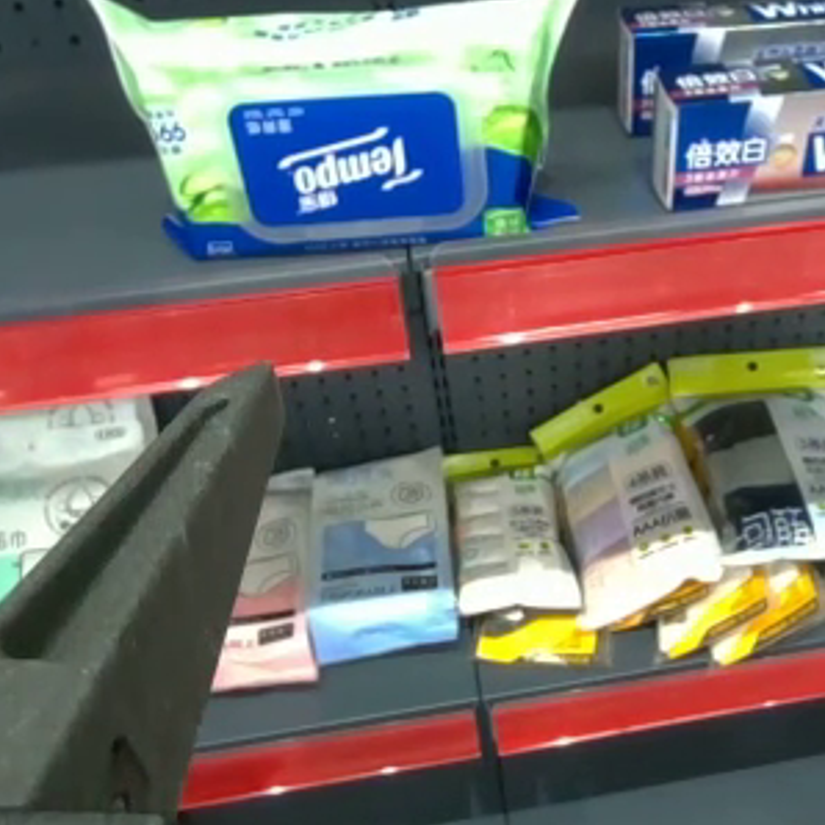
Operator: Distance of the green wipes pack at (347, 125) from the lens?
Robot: 39.2 cm
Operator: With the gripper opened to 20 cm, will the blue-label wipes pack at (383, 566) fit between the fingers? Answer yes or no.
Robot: Yes
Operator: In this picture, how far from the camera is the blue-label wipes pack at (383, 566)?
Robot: 76.6 cm
